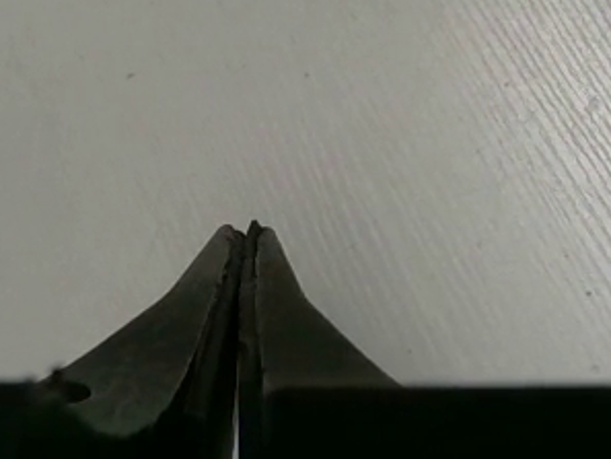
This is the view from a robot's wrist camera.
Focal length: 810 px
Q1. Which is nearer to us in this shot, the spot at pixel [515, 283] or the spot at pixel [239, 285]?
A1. The spot at pixel [239, 285] is closer.

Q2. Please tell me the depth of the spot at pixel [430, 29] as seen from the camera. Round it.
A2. About 11 inches from the camera.

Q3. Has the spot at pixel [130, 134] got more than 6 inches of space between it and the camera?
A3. yes

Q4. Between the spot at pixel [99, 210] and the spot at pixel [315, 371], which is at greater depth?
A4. The spot at pixel [99, 210] is the farther one.

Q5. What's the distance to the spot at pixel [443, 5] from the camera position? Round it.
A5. 11 inches, roughly.

